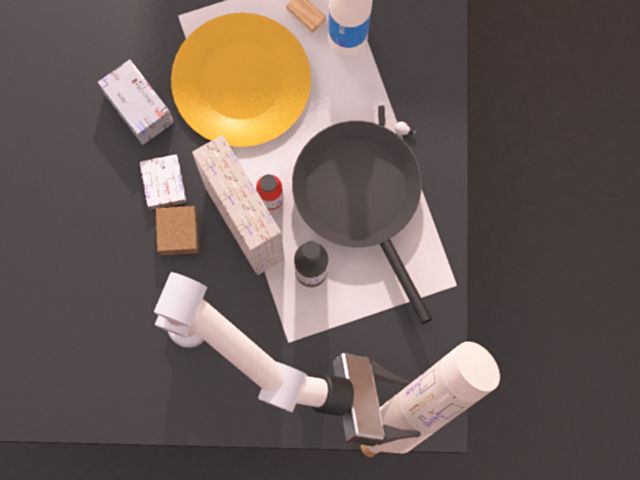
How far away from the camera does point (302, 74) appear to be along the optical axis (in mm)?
2285

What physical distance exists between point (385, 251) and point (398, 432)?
377mm

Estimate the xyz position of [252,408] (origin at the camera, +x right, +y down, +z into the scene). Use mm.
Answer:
(-122, 305, 2183)

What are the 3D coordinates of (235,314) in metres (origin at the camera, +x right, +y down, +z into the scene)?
(-0.155, 0.137, 2.214)

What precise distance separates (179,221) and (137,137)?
189 millimetres

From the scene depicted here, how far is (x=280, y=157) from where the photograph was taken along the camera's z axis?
2.269 metres

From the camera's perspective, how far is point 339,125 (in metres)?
2.238

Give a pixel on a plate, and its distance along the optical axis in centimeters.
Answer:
(241,79), 229.2 centimeters

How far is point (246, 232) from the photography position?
6.470ft

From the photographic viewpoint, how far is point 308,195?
2.252 m

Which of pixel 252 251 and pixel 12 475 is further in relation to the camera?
pixel 12 475

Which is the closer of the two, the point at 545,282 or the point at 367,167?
the point at 367,167

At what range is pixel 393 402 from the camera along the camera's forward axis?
2.018m

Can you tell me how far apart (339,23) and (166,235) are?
19.46 inches

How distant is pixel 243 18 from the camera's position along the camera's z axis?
2304mm

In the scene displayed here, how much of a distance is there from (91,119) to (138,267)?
0.300 m

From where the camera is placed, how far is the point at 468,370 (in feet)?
6.237

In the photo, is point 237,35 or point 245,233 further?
point 237,35
